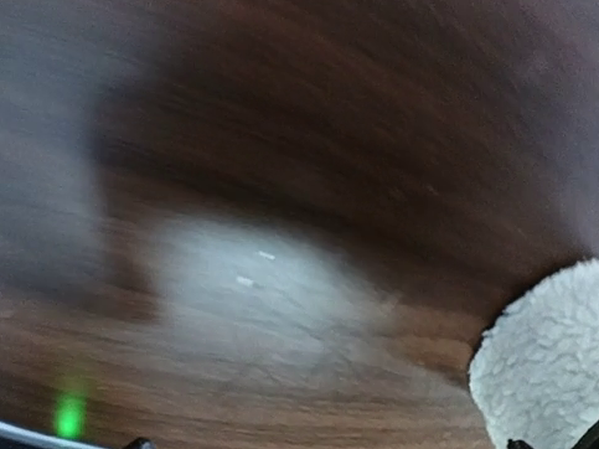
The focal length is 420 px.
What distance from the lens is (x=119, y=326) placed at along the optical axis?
0.409 feet

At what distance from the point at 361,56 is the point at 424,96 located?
0.071 ft

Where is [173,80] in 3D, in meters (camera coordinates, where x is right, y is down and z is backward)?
(-0.031, -0.036, -0.096)

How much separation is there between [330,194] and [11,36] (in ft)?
0.321

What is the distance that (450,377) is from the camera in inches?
6.56

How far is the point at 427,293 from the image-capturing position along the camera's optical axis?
0.464 ft

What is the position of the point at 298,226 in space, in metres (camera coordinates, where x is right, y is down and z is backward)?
(0.000, 0.001, -0.120)

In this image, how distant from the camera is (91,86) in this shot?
9.3 centimetres

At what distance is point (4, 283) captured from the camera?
0.110m

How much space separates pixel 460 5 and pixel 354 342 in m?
0.116

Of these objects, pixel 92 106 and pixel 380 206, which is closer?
pixel 92 106

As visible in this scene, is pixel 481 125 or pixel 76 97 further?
pixel 481 125

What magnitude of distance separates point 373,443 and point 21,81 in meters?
0.200

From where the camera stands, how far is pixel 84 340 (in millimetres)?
125

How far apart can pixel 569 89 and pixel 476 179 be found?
1.85 inches

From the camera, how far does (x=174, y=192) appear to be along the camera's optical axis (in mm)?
109

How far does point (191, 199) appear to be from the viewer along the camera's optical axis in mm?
111

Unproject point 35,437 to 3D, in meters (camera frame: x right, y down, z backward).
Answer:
(-0.117, 0.089, -0.140)

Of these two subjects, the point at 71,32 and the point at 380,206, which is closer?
the point at 71,32

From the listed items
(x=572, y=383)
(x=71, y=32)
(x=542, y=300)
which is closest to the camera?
(x=71, y=32)

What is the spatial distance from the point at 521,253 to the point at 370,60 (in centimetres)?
9.3

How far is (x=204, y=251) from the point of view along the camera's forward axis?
118mm

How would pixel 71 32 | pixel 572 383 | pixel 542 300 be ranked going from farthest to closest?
pixel 542 300
pixel 572 383
pixel 71 32
